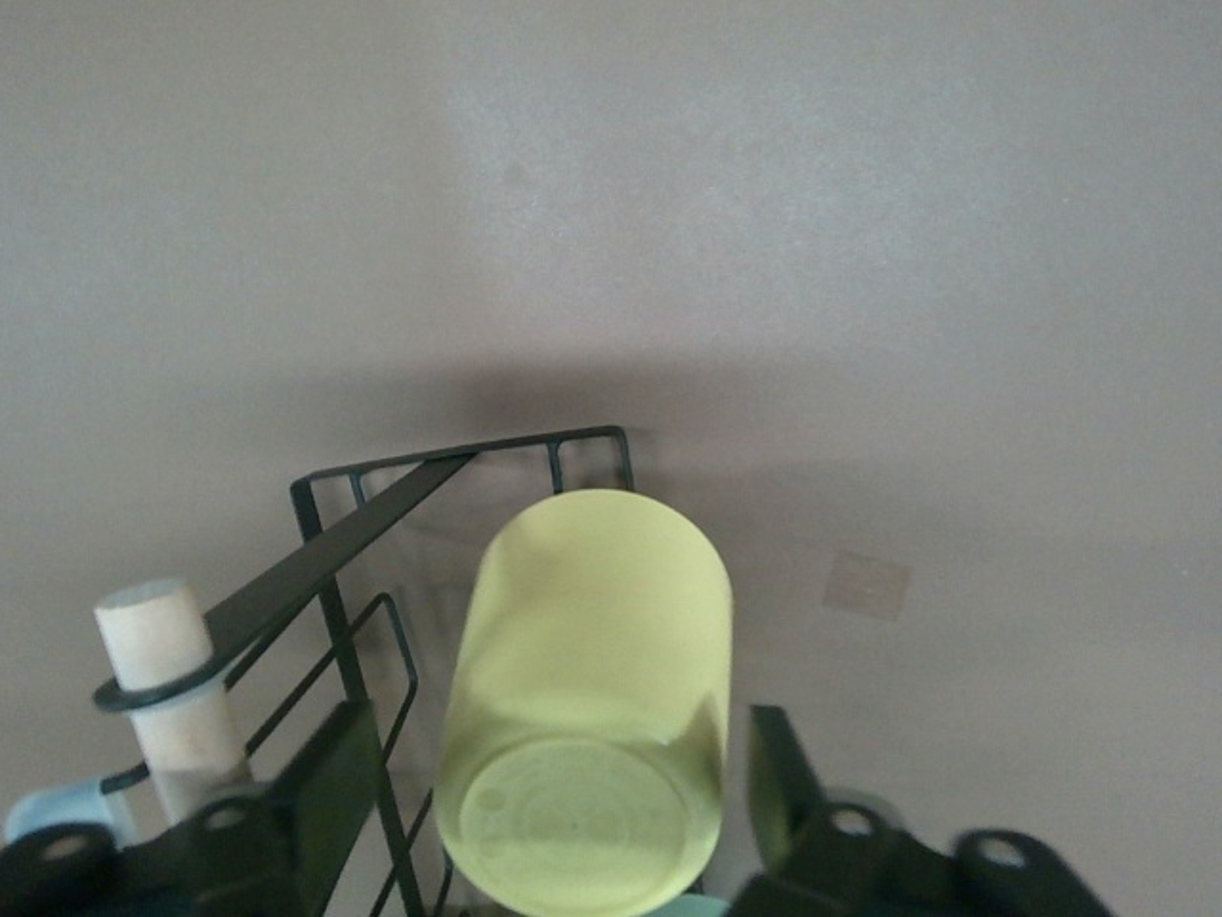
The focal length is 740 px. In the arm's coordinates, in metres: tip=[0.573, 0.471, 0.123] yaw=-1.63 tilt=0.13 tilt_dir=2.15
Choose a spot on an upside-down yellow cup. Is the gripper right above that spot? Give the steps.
Upside-down yellow cup: at (589, 671)
Spot straight below the gripper: (567, 730)
Error right in the image ~ 0.007 m
Error up in the image ~ 0.023 m
Image right, in the arm's axes = (cos(yaw), sin(yaw)) = (cos(-1.63), sin(-1.63)) = (-0.059, -0.998)
Image up, in the arm's axes = (-sin(yaw), cos(yaw)) = (0.998, -0.059)
Move = error right * image right + error up * image up = 0.007 * (-0.059, -0.998) + 0.023 * (0.998, -0.059) = (0.023, -0.008) m
Goal = tip + move = (0.573, 0.471) + (0.023, -0.008) = (0.596, 0.463) m
Length of the move = sqrt(0.023**2 + (-0.008)**2) = 0.024 m
Lined up (within 0.02 m)? 0.024 >= 0.02, so no
